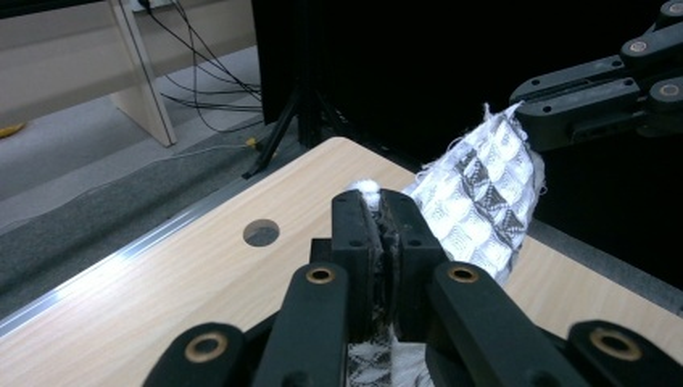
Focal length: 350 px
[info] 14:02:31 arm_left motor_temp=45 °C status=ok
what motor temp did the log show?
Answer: 45 °c
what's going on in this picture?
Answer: two black robot grippers are at a light wooden table with a white and grey patterned cloth held between them.
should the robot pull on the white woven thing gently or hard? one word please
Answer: gently
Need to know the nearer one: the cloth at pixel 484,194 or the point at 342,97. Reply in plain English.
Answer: The cloth at pixel 484,194, I think.
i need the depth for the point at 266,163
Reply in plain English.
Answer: Approximately 1.51 metres.
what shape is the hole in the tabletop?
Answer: round
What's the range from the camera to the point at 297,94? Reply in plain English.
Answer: Depth: 1.43 metres.
